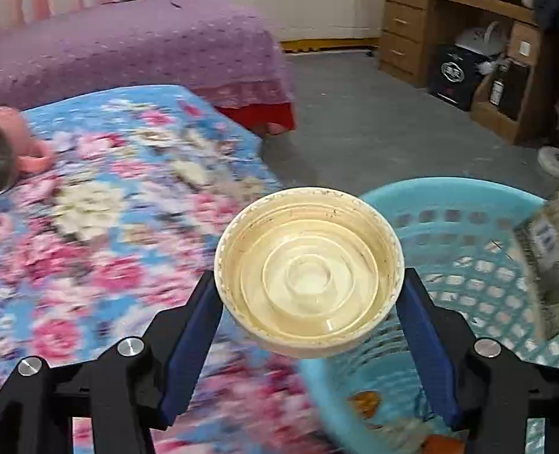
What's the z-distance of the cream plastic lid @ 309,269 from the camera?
11.6 centimetres
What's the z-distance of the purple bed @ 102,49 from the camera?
81.6 centimetres
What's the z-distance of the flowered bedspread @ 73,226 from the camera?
23.3 centimetres
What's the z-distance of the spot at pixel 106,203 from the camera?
24.8 centimetres
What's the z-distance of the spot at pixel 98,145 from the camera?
31.4 centimetres
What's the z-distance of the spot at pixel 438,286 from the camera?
32.2 centimetres
